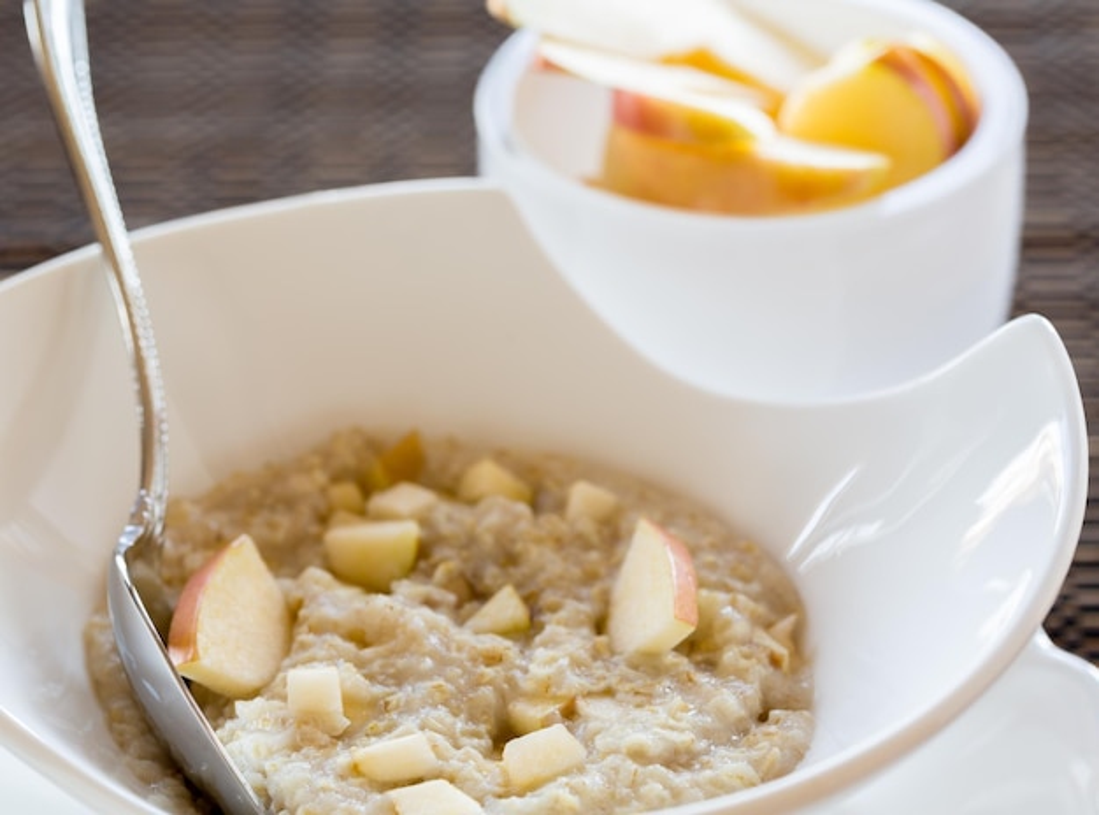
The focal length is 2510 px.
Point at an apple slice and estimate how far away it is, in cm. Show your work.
Pixel: (739, 174)
Edges: (603, 167), (887, 181)
Span in the image = √((887 − 603)² + (181 − 167)²) = 284 px
True span ≈ 5.2 cm
Depth = focal length × true span / span in the image = 2510 × 5.2 / 284 = 46.0 cm
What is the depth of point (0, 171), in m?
0.530
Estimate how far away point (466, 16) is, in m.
0.589
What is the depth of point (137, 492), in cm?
38.6
